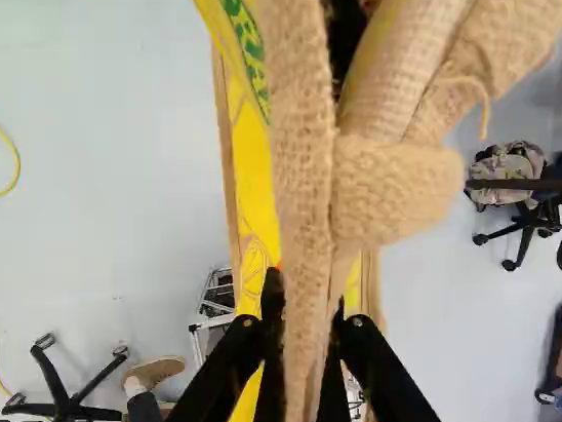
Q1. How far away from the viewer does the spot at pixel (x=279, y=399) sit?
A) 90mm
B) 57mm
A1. A

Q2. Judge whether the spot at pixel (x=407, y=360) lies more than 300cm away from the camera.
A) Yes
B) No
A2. B

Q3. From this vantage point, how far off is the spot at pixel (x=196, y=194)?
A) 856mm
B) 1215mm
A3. B

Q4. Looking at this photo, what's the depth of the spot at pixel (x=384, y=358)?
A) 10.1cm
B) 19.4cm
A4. A

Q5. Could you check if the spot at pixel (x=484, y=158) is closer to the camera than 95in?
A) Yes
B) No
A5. A

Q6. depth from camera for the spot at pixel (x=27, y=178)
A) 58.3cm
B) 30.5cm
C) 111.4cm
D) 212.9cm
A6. C

